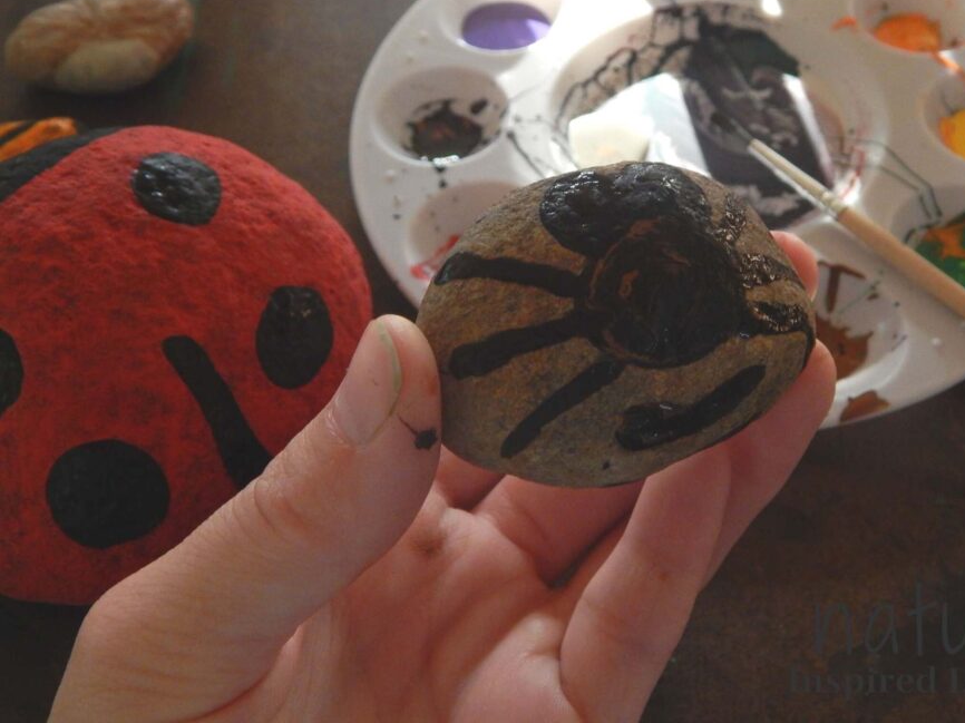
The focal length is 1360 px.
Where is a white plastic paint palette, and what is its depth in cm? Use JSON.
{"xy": [767, 89], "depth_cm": 34.6}
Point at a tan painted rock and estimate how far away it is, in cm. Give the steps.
Position in the image: (612, 324)
Edge pixels: (440, 369), (793, 276)
Size in the image = √((793 - 440)² + (369 - 276)²) = 365 px
Real size ≈ 5.4 cm
Distance = focal length × real size / size in the image = 1360 × 5.4 / 365 = 20.1 cm
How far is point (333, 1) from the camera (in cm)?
39.0
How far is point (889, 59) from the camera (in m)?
0.339
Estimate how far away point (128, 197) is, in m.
0.237
